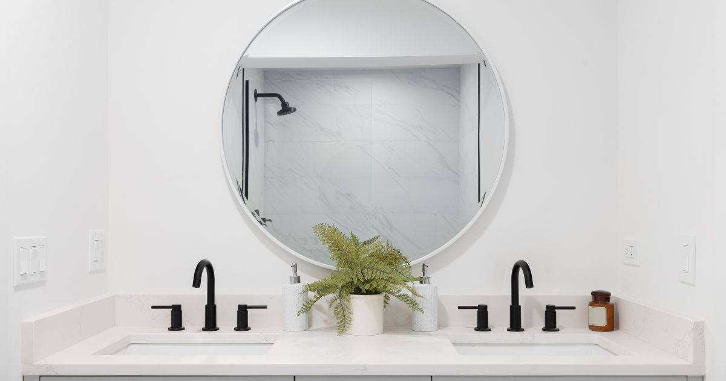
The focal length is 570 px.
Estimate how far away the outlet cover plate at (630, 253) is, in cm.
177.5
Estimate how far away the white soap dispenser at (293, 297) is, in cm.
177.1
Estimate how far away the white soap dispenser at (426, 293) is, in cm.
176.8
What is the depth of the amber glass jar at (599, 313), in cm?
179.0
